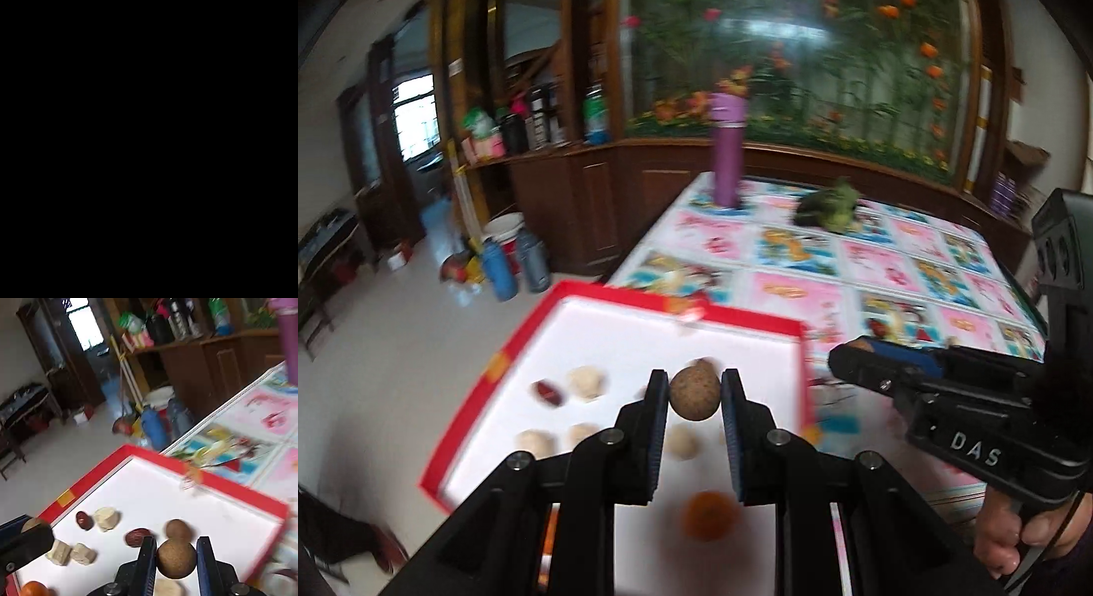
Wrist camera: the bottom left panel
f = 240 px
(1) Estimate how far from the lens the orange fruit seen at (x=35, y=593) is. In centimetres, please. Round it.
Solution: 19
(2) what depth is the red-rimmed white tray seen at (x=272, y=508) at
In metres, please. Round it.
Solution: 0.19
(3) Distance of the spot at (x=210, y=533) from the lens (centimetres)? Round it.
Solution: 21
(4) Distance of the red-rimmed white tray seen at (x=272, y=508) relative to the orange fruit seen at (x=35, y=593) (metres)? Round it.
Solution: 0.25
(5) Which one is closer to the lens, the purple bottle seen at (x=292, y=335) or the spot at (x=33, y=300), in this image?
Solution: purple bottle seen at (x=292, y=335)
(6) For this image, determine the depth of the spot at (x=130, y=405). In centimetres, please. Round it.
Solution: 241
